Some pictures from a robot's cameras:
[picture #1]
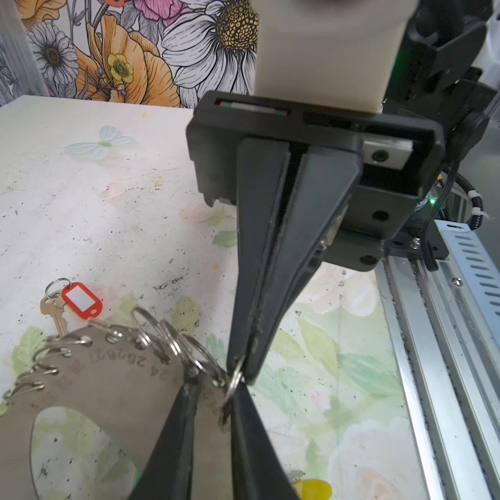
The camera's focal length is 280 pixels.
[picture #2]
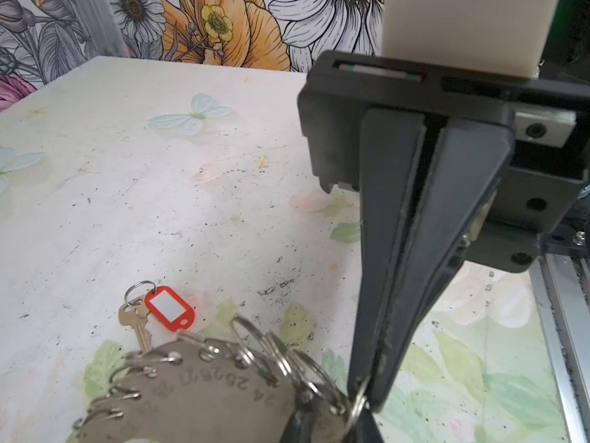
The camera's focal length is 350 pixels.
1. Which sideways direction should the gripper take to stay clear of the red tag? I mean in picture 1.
right
